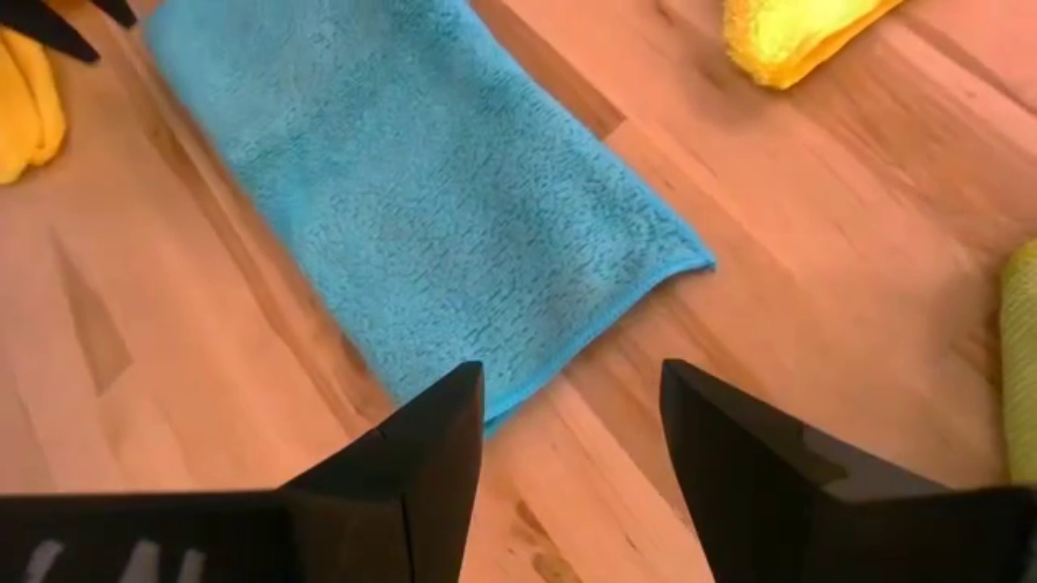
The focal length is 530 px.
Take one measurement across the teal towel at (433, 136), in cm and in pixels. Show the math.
Actual span ≈ 13.9 cm
Endpoints: (285, 244), (524, 71)
Apparent span = sqrt((524 - 285)^2 + (244 - 71)^2) = 295 px
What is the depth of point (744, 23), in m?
0.189
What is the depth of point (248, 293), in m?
0.264
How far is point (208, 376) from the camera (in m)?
0.265
